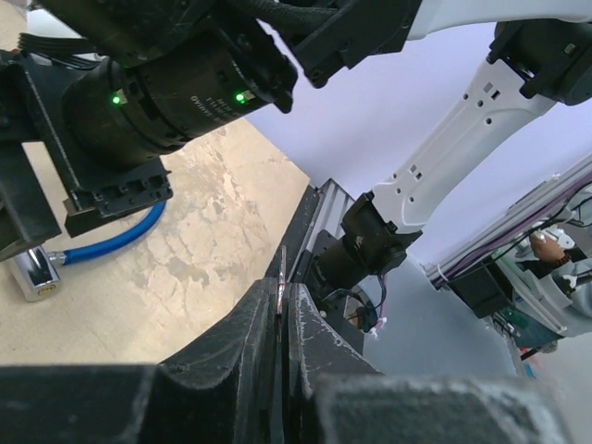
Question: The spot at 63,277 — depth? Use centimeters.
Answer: The spot at 63,277 sits about 31.6 centimeters away.

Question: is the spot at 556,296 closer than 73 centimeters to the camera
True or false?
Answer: false

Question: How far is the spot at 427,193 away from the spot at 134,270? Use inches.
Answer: Straight line: 12.0 inches.

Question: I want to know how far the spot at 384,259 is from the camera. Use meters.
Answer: It's 0.480 meters away.

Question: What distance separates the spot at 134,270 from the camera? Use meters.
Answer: Roughly 0.366 meters.

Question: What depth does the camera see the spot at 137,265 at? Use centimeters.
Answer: The camera is 37.1 centimeters from the spot at 137,265.

